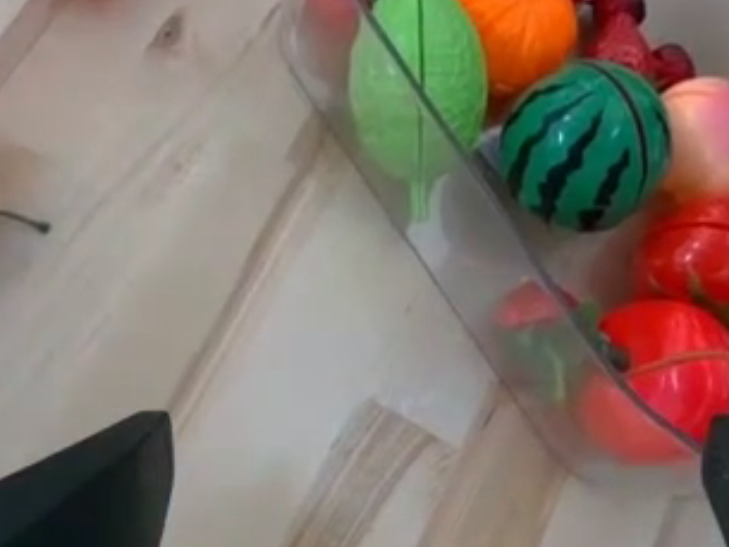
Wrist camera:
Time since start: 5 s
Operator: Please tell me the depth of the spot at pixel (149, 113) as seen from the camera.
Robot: 11.4 inches.
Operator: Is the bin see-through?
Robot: Yes, you can see through its clear sides.
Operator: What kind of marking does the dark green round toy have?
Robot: It has jagged black stripes.
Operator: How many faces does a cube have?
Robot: A cube has six faces.
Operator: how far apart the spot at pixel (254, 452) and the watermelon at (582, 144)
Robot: 6.1 inches.
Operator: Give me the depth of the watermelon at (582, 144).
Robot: 10.5 inches.
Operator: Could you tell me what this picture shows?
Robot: A clear plastic container of colourful toy fruits and vegetables sits on a pale wooden surface, with dark gripper fingers at the bottom edges of the view.
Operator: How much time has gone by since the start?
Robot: 5 seconds
